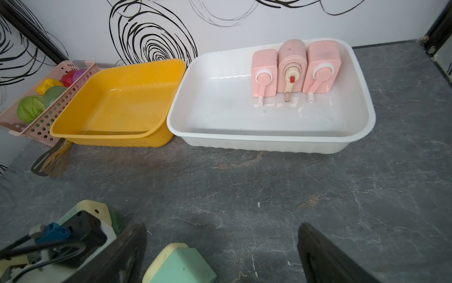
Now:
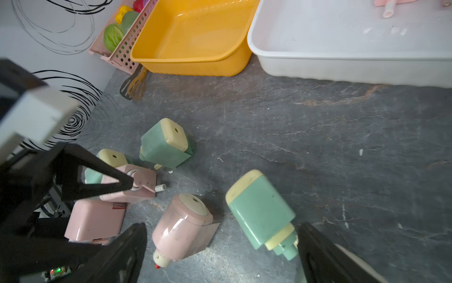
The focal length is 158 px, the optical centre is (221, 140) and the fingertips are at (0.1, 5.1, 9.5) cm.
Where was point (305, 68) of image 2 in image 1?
[213, 143]
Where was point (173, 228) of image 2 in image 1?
out of view
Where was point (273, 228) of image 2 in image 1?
out of view
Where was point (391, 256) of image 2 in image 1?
out of view
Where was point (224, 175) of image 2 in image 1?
[152, 250]
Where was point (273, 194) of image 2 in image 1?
[184, 267]
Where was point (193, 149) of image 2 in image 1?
[120, 226]
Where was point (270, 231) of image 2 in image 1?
out of view
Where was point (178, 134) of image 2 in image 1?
[99, 215]
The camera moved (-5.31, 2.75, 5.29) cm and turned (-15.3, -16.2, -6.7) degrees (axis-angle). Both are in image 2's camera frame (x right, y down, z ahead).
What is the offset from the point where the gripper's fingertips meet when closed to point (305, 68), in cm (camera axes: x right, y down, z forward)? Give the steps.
Same point in image 1: (213, 143)
Lens distortion: small
With the camera's turn undone = (213, 143) rotated by (15.3, 16.2, 6.7) degrees = (261, 101)
Disparity in x = 261 - 305 = -44 px
Pixels from centre = 261 - 221 = 40 px
Depth = (focal length * move right - pixels from centre * move ahead) / disparity = (158 * (-5.31) - 40 * 5.29) / (-44) = (-838.98 - 211.6) / (-44) = -1050.58 / (-44) = 23.9 cm
Right of the camera: about 12.8 cm
Down from the camera: about -10.1 cm
From the fingertips = (right, down, depth) - fingertips = (12.8, -10.1, 23.9) - (0.1, 5.1, 9.5) = (12.7, -15.2, 14.4) cm
Between the fingers? no
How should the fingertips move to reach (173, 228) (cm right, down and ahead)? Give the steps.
Same point in image 1: out of view, so can't triangulate
Depth: about 19.4 cm
Right of the camera: about -5.8 cm
Down from the camera: about 10.0 cm
From the fingertips = (right, down, depth) - fingertips = (-5.8, 10.0, 19.4) - (0.1, 5.1, 9.5) = (-5.9, 4.9, 9.9) cm
Between the fingers? no
